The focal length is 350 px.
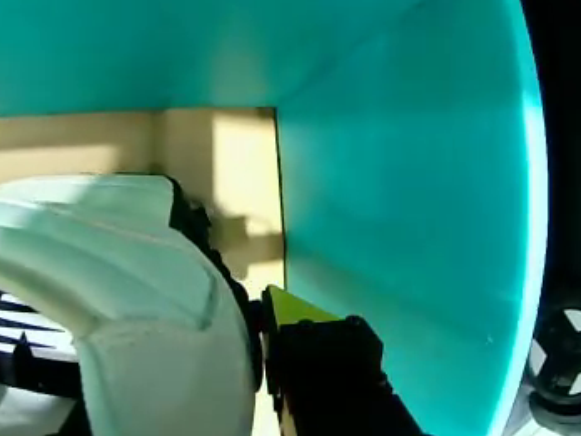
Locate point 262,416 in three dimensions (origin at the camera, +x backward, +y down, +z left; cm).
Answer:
(-19.4, 12.4, 1.4)

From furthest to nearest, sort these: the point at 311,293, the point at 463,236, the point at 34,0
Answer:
the point at 311,293
the point at 463,236
the point at 34,0

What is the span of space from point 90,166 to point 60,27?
88 mm

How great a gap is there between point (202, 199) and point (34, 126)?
89 millimetres

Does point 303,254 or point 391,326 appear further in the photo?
point 303,254

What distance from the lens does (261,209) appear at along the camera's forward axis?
17.8 cm

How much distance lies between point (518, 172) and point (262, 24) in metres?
0.072

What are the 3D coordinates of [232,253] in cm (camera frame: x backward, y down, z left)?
(-17.4, 1.8, 2.8)

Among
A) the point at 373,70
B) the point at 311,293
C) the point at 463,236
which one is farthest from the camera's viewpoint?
the point at 311,293

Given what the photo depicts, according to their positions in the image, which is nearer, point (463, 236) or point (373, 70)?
point (463, 236)

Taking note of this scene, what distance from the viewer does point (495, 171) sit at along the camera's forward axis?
69 millimetres

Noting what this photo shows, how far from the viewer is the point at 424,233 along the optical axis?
3.65 inches

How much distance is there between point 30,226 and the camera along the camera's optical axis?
0.219ft

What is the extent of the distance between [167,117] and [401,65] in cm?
11.0

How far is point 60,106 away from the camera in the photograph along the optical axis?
0.120 m

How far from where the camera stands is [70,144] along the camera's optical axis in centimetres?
13.6

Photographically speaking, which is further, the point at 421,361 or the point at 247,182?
the point at 247,182

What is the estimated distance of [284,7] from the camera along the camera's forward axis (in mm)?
74

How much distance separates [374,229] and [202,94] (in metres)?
0.087

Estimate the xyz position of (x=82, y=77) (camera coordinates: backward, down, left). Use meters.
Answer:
(-0.097, -0.045, 0.070)

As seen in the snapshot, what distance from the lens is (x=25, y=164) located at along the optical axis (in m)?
0.128

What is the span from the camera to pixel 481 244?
7.5cm

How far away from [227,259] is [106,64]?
0.110 metres
